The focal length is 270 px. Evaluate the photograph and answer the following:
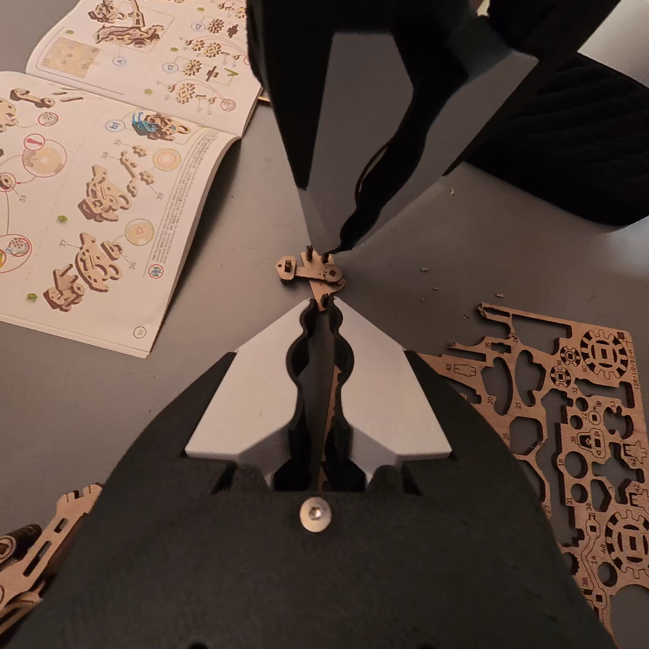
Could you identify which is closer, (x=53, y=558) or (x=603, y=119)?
(x=53, y=558)

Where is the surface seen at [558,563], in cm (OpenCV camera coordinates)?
(4.1, 4.1, 4.7)

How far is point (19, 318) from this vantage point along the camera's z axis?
0.137m

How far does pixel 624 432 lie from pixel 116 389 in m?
0.278

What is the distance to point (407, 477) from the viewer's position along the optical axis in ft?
0.198

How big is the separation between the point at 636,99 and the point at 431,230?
0.625 ft

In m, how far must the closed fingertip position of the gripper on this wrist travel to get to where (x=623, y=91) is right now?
0.274

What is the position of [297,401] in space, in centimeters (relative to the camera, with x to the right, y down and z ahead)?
(-0.8, 2.2, 7.7)

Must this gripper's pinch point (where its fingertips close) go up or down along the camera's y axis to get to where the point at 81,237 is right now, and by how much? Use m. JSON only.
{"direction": "up", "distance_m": 0.032}

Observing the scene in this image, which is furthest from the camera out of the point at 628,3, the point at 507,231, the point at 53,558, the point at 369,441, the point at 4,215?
the point at 628,3

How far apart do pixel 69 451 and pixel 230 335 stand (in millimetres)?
88

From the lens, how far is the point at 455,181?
0.190 meters

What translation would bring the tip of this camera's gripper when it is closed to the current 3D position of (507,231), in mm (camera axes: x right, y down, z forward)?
(124, -49, 31)

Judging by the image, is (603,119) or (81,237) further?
(603,119)

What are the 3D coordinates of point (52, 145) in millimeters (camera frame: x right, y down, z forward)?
(-148, -97, 148)

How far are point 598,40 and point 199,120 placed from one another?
1.160 feet

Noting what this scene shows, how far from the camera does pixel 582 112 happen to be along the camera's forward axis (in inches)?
7.52

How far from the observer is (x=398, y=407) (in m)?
0.075

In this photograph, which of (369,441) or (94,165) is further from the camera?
(94,165)

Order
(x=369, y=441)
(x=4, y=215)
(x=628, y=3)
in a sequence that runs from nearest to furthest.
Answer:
(x=369, y=441) → (x=4, y=215) → (x=628, y=3)

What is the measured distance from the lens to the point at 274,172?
17.7 cm

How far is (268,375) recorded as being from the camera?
87 mm

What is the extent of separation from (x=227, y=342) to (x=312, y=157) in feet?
0.333

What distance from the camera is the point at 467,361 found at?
0.154 m

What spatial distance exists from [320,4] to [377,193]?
0.220ft

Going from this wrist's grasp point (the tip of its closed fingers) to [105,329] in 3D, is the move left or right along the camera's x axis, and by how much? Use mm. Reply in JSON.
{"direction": "left", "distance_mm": 112}

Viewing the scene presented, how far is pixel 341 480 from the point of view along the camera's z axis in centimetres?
13.5
